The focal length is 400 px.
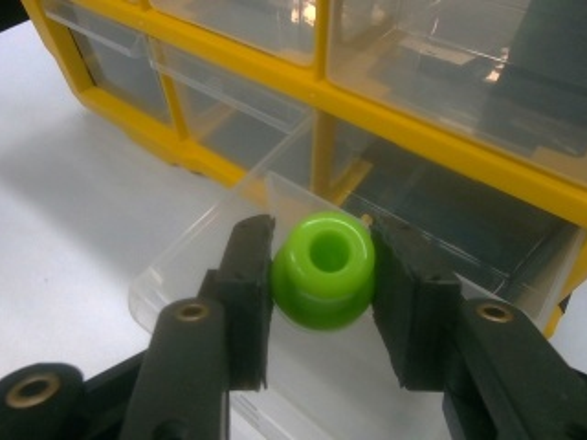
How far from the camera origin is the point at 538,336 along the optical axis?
6.4cm

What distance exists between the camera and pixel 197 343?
0.198 feet

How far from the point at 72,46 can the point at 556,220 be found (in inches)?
13.76

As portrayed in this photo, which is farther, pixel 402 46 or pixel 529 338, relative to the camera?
pixel 402 46

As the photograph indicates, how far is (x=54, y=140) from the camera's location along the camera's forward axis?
13.20 inches

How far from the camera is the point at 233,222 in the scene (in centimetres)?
16.7

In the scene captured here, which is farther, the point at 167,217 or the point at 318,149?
the point at 167,217

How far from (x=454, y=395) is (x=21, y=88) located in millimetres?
456

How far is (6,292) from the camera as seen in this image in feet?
0.81

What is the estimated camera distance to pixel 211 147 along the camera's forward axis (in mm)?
286

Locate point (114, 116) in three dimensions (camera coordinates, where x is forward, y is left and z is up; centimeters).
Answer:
(31.9, 14.5, 8.4)

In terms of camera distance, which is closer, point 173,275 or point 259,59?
point 173,275

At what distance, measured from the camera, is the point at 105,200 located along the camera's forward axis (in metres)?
0.29

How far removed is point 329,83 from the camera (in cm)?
17.6

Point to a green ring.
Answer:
(323, 268)

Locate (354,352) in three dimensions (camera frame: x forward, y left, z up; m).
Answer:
(0.222, -0.034, -0.074)

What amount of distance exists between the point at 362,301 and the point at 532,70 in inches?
3.74

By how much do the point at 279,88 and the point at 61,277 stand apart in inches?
7.31
